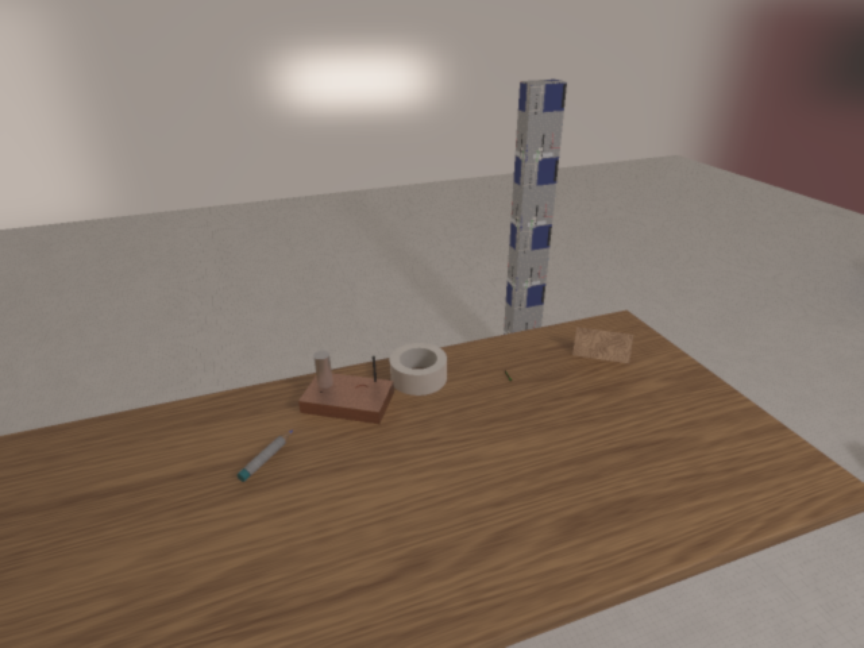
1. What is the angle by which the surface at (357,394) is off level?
5°.
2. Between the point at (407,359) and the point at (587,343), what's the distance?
38.6 cm.
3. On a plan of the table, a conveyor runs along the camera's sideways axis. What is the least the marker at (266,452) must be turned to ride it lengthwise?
62°.
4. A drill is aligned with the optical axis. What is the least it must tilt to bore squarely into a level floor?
60°.
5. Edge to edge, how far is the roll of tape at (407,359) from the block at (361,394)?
1.0 cm.
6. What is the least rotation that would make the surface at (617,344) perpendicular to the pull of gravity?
62°.
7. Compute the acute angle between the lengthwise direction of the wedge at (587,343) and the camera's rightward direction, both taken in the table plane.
17°.
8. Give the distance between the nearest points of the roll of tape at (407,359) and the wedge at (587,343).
28.1 cm.
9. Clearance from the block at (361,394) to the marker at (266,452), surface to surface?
5.6 cm.
